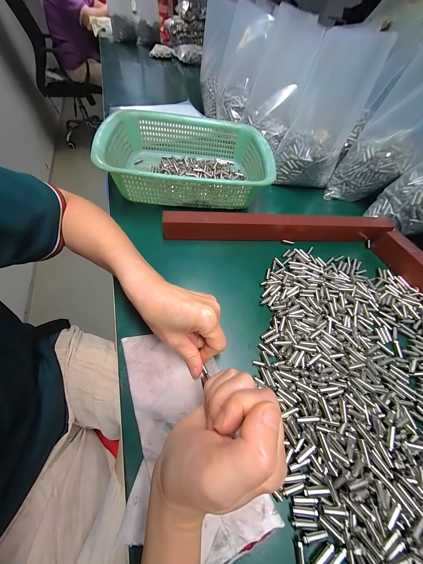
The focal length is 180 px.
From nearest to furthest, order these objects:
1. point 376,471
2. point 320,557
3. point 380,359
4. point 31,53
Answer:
point 320,557, point 376,471, point 380,359, point 31,53

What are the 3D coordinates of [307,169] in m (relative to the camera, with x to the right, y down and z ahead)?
(0.198, -0.231, 0.379)

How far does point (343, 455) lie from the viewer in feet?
0.560

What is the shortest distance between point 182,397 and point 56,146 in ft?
8.236

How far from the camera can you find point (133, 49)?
1006 millimetres

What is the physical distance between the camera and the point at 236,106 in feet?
1.560

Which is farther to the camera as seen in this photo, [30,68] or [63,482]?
[30,68]

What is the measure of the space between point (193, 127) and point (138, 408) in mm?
503

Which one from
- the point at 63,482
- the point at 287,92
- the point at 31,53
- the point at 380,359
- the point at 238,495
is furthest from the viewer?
the point at 31,53

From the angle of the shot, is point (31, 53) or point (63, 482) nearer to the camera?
point (63, 482)

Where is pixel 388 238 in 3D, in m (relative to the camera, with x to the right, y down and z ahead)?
(0.299, -0.074, 0.312)

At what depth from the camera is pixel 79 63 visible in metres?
1.400

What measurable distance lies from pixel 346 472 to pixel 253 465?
14.6cm

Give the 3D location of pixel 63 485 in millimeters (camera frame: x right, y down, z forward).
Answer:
(-206, 284, 256)

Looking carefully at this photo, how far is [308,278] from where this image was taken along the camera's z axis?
0.280m

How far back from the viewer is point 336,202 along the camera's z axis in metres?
0.421

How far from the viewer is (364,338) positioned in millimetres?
236

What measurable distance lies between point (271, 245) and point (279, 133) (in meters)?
0.291

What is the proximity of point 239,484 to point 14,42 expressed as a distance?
2394mm

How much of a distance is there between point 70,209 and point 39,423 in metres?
0.292

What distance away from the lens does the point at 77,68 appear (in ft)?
4.643

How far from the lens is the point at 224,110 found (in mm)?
489

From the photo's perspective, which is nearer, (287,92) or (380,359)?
(380,359)
